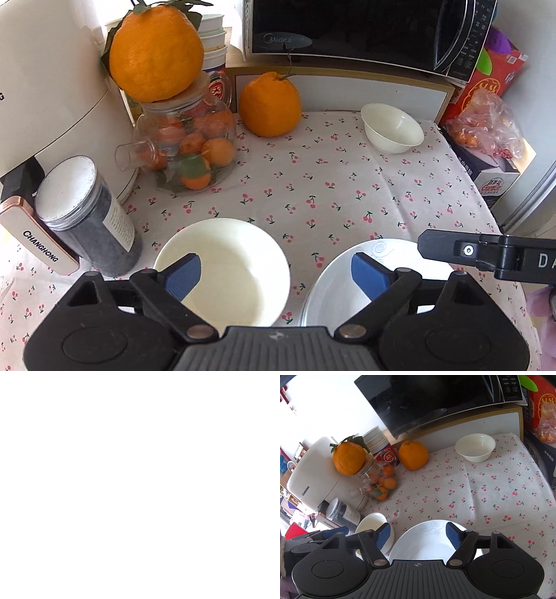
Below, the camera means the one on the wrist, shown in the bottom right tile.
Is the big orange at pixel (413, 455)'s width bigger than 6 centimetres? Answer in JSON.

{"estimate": true}

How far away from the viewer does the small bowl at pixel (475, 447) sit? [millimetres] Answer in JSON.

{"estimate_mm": 343}

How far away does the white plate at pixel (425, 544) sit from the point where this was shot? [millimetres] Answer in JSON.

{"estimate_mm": 245}

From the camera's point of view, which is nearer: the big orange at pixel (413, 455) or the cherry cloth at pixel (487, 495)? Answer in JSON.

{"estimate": "cherry cloth"}

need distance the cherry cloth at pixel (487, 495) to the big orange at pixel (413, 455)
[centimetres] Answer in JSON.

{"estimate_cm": 23.5}

